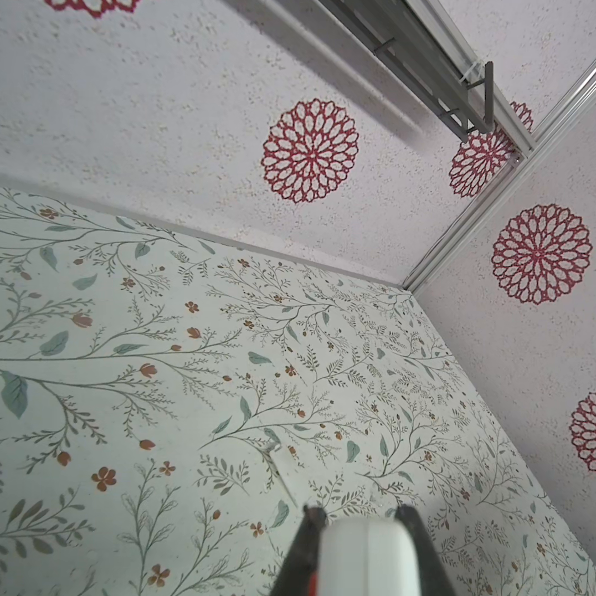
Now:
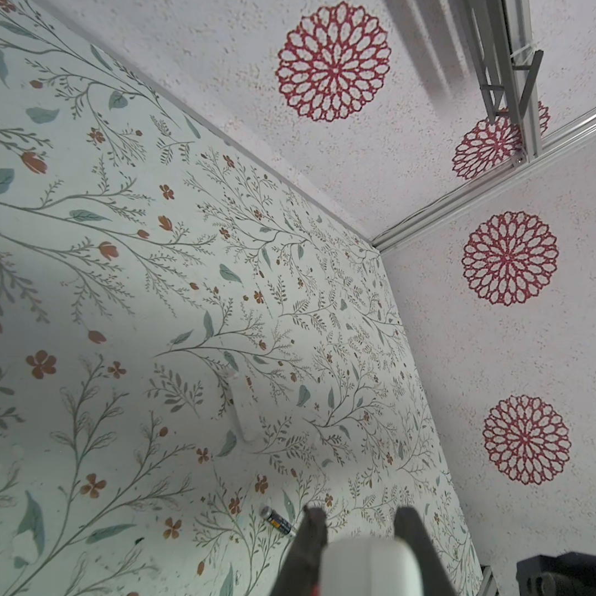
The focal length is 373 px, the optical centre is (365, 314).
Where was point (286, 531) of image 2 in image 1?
hidden
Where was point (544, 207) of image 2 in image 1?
[558, 193]
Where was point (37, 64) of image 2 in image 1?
[78, 246]
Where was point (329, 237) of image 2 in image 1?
[353, 295]
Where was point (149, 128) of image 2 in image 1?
[170, 261]
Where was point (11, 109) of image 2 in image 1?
[62, 287]
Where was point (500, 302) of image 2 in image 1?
[545, 299]
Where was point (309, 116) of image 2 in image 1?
[304, 200]
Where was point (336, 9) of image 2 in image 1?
[295, 110]
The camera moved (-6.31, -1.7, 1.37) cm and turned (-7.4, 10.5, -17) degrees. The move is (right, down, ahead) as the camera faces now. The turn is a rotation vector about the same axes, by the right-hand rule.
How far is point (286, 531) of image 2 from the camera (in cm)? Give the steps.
Same point in image 1: hidden, so can't triangulate
Depth ≈ 34.7 cm
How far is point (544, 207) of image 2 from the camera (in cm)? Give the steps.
Same point in image 1: (558, 193)
Lens distortion: small, but non-square pixels can throw off triangulation
Depth ≈ 83.6 cm
